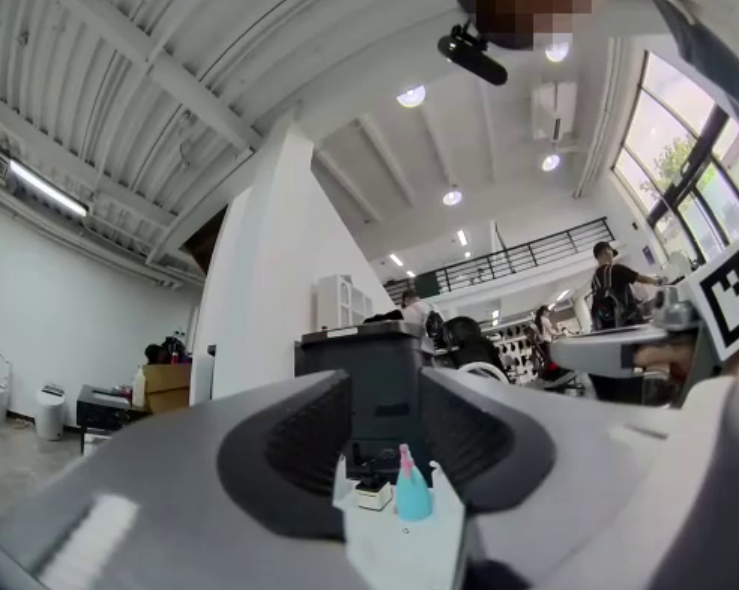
**Question:** Report the depth value at the spot at pixel (220, 246). (in m)
**Answer:** approximately 1.6 metres

**Question:** what is distance of the spot at pixel (338, 290) to the camera
(in m)
**Answer:** approximately 2.4 metres

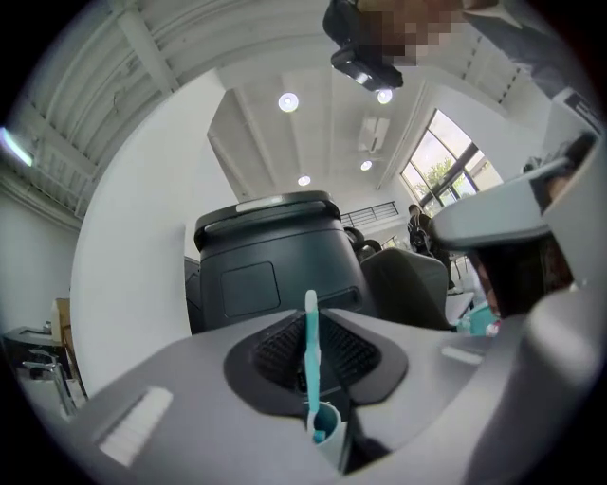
**Question:** Report the depth value at the spot at pixel (218, 155). (in m)
**Answer:** approximately 4.5 metres

**Question:** what is distance of the spot at pixel (416, 168) to the camera
(in m)
**Answer:** approximately 4.4 metres

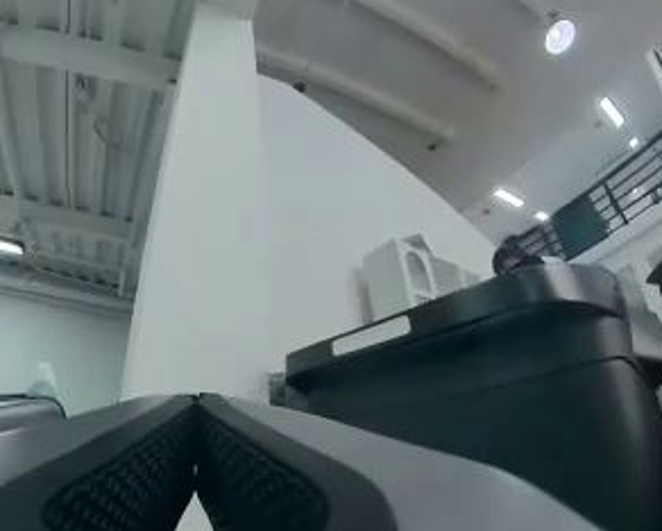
**Question:** Report the depth value at the spot at pixel (332, 259). (in m)
**Answer:** approximately 2.1 metres

**Question:** what is distance of the spot at pixel (132, 159) to the camera
(in m)
**Answer:** approximately 2.0 metres

